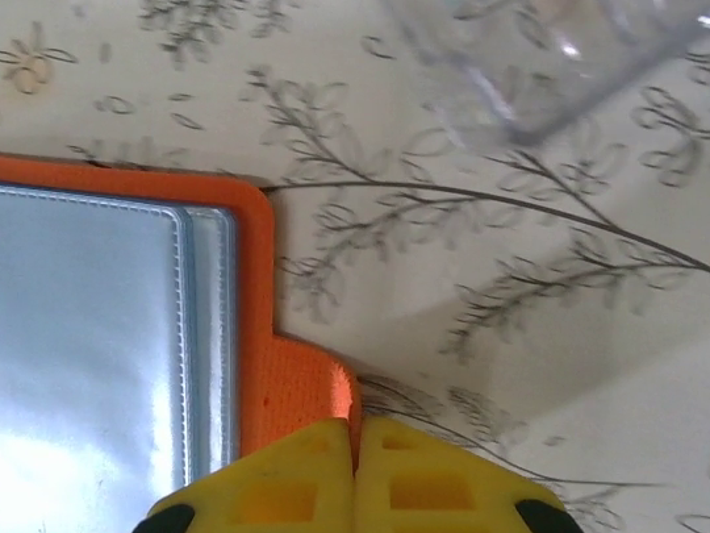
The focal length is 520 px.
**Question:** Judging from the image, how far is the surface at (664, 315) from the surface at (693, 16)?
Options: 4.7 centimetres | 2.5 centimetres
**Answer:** 4.7 centimetres

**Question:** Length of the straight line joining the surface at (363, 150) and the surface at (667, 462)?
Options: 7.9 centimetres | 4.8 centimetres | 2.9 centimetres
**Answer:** 7.9 centimetres

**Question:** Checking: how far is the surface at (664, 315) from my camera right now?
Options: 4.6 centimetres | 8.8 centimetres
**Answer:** 8.8 centimetres

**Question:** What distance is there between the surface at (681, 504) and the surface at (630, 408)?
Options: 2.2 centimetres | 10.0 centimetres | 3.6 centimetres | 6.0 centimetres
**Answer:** 2.2 centimetres

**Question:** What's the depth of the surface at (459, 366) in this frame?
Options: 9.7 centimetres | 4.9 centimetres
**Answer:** 9.7 centimetres

